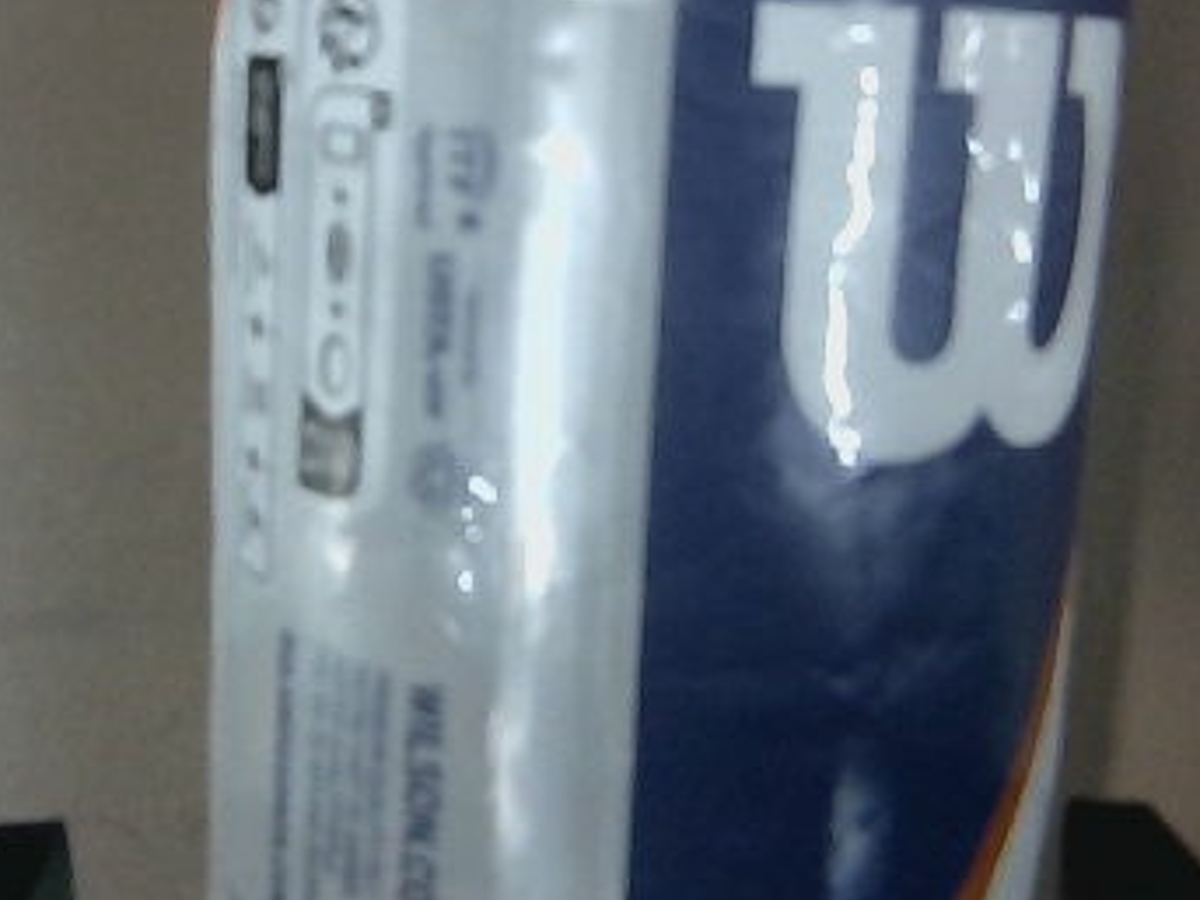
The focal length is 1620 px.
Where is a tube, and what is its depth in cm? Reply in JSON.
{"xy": [708, 478], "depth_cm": 10.8}
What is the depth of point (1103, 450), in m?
0.19
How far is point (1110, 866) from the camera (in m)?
0.13
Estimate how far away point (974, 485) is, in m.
0.11
